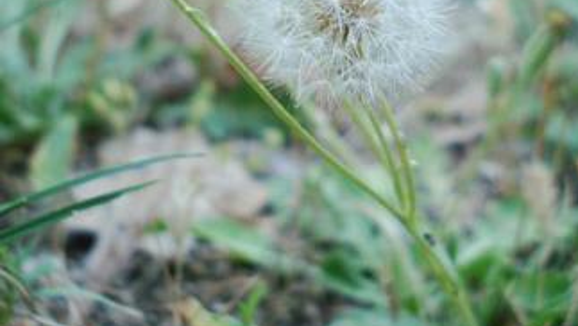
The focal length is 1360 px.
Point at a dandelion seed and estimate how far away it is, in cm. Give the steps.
Position in the image: (346, 15)
Edges: (244, 9), (448, 20)
Apparent span = √((448 - 244)² + (20 - 9)²) = 204 px
Physical span ≈ 2.9 cm
Depth = focal length · physical span / apparent span = 1360 · 2.9 / 204 = 19.3 cm
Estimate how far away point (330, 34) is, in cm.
19.2
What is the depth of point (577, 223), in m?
0.239
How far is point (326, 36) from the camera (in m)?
0.192
